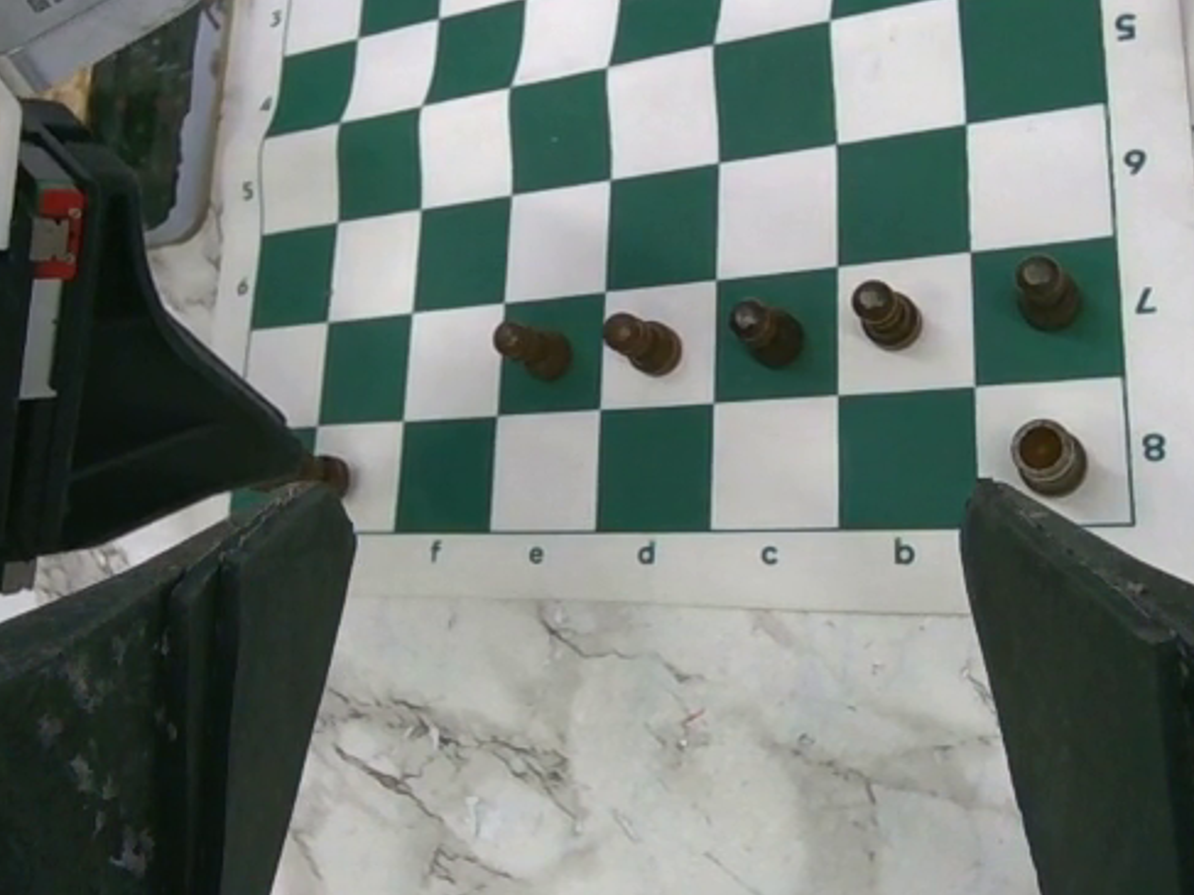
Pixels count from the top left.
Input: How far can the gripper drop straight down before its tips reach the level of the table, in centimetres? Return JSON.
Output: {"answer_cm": 14.8}
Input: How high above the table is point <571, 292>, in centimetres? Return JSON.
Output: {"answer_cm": 0.0}
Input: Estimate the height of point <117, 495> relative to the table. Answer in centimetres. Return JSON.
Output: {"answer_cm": 9.0}
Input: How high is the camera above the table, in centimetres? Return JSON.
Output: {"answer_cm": 28.3}
